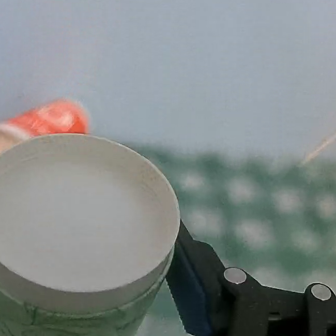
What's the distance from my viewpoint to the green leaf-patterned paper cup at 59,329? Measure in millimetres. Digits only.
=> 78
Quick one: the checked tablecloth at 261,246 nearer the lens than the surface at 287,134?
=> Yes.
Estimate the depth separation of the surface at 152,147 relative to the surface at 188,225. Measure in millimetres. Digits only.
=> 76
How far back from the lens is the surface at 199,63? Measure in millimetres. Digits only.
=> 316
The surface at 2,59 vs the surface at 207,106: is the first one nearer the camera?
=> Yes.
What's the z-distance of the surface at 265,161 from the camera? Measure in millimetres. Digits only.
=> 397
